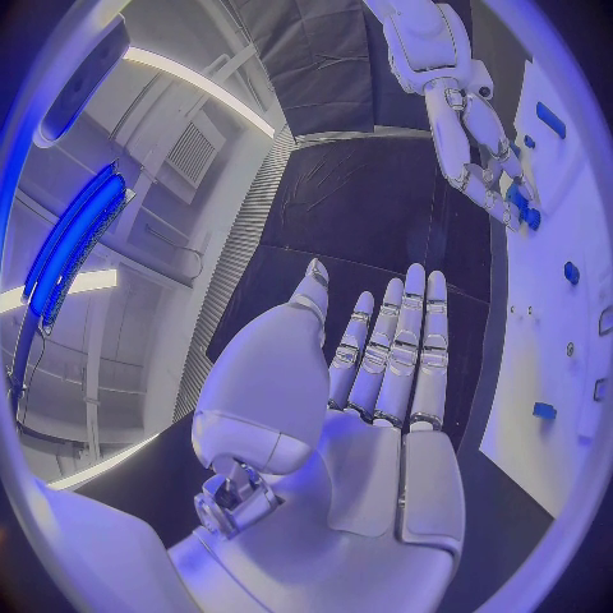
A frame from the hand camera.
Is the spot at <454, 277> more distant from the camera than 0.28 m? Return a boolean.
true
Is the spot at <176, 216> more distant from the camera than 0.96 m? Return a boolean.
true
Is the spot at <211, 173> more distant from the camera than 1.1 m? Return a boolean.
true
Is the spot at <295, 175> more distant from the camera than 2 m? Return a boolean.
false
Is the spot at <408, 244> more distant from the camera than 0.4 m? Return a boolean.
true
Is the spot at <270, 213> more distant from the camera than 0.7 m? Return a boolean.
true
